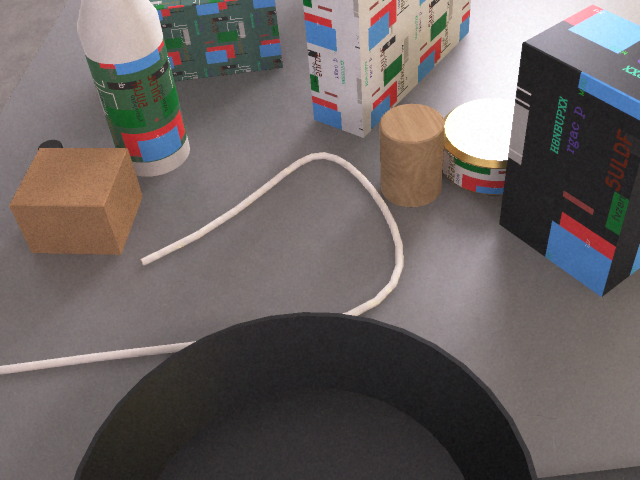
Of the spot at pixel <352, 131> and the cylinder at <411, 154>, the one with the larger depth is the spot at pixel <352, 131>.
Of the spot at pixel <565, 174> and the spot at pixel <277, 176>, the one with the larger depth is the spot at pixel <277, 176>.
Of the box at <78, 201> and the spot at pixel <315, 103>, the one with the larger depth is the spot at pixel <315, 103>.
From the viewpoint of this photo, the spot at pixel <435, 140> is 56.3 centimetres away.
